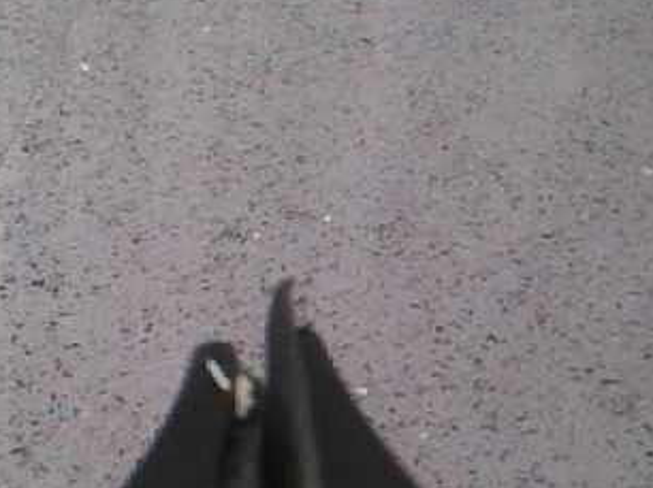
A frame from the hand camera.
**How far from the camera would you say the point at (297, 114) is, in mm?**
~390 millimeters

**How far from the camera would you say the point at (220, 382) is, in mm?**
~102 millimeters

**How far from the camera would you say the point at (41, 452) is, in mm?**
~272 millimeters

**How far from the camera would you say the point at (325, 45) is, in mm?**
~429 millimeters

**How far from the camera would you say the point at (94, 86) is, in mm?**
~389 millimeters

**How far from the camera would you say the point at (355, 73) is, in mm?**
~415 millimeters

